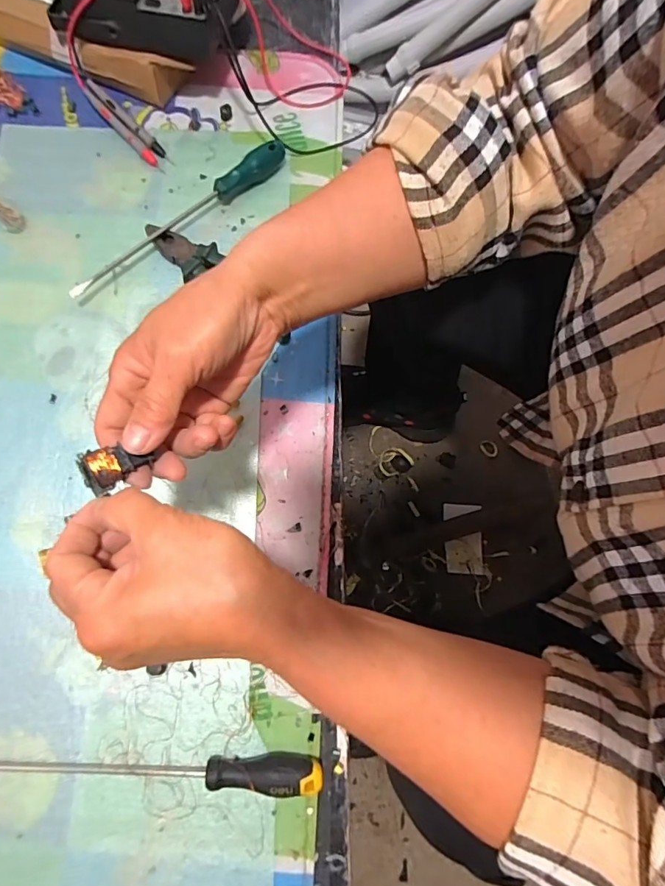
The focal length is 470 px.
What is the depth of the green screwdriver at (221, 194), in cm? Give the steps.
Edge pixels: (80, 300), (282, 144)
Physical size across the line of sight: about 28.1 cm
Size in pixels = sqrt((282 - 80)^2 + (300 - 144)^2) = 255 px
Distance from the camera = focal length * physical size / size in pixels = 470 * 28.1 / 255 = 51.8 cm
